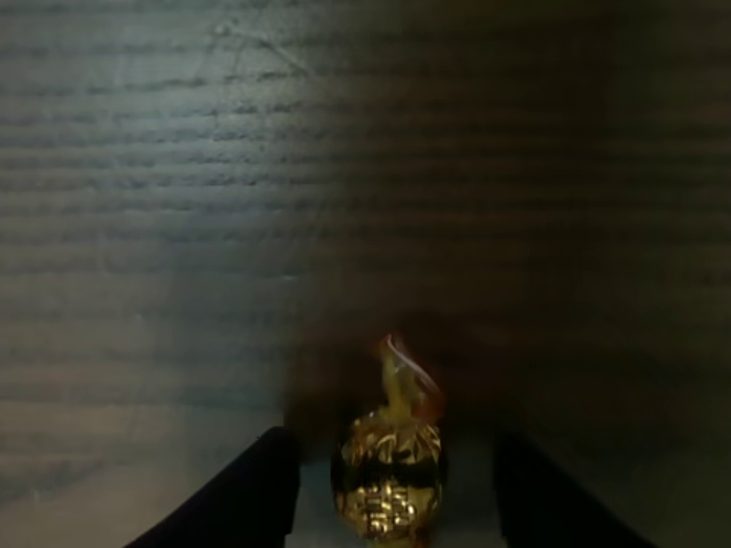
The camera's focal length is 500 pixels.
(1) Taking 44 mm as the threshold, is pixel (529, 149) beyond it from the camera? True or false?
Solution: true
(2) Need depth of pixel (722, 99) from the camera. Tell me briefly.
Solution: 78 mm.
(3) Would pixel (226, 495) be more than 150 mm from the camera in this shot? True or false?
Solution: false
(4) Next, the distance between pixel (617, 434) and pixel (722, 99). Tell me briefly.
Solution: The distance is about 64 mm.
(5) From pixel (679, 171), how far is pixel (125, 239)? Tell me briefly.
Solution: 96 mm
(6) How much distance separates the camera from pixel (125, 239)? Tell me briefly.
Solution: I'd estimate 89 mm.
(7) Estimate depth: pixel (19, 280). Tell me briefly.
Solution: It's about 92 mm away.
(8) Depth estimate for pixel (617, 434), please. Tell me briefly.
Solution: Close to 95 mm.
